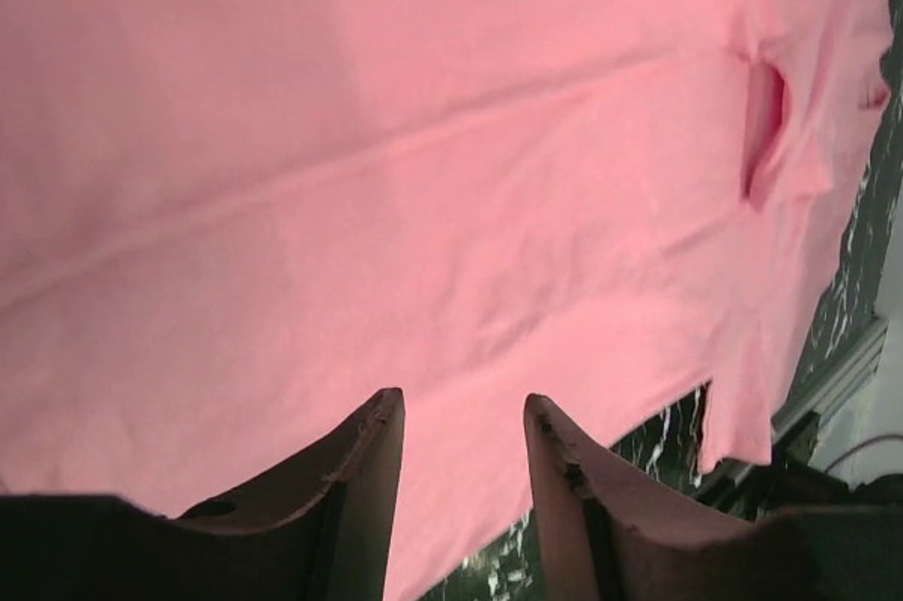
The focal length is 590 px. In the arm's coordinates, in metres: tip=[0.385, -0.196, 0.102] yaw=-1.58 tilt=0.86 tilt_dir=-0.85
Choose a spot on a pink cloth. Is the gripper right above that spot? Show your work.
Pink cloth: pixel (290, 190)
Spot straight below the gripper: (307, 324)
Gap right in the picture ≈ -0.002 m
Gap up in the picture ≈ 0.048 m
Picture right, in the arm's axes = (cos(yaw), sin(yaw)) = (cos(-1.58), sin(-1.58)) = (-0.009, -1.000)
Picture up, in the arm's axes = (-sin(yaw), cos(yaw)) = (1.000, -0.009)
Move = gap right * picture right + gap up * picture up = -0.002 * (-0.009, -1.000) + 0.048 * (1.000, -0.009) = (0.048, 0.002) m
Goal = tip + move = (0.385, -0.196) + (0.048, 0.002) = (0.433, -0.194) m
Distance to move = sqrt(0.048^2 + 0.002^2) = 0.048 m
Lined up (within 0.02 m)? 0.048 >= 0.02, so no
